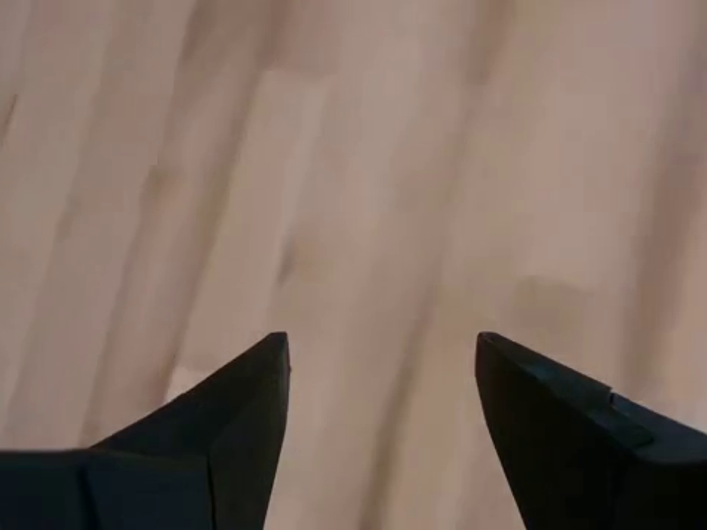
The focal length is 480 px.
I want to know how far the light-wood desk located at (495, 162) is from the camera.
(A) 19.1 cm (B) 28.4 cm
(B) 28.4 cm
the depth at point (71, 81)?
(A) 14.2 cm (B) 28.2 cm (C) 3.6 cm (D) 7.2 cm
(B) 28.2 cm
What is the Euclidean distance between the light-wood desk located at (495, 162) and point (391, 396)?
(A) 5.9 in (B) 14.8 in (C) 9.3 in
(A) 5.9 in
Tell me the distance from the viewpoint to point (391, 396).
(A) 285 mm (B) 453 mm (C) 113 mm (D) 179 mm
(A) 285 mm
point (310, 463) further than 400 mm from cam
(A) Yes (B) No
(B) No
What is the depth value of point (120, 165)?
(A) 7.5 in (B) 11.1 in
(B) 11.1 in
